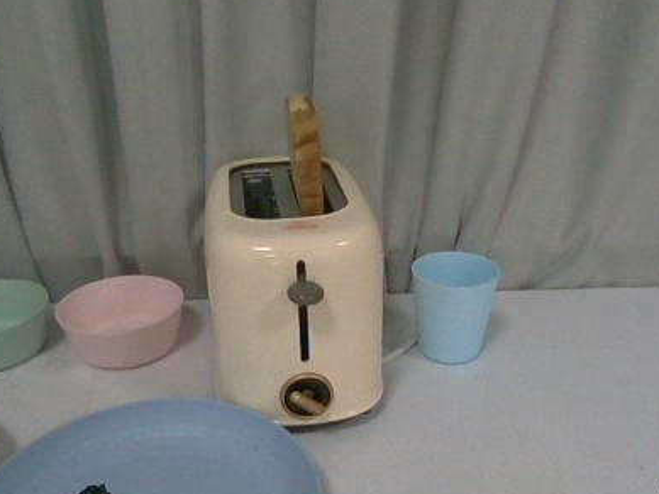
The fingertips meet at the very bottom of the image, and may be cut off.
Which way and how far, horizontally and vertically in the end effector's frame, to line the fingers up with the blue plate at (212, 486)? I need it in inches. It's 2.8 in left and 10.2 in down.
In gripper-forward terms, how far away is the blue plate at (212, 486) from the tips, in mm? 282 mm ahead.
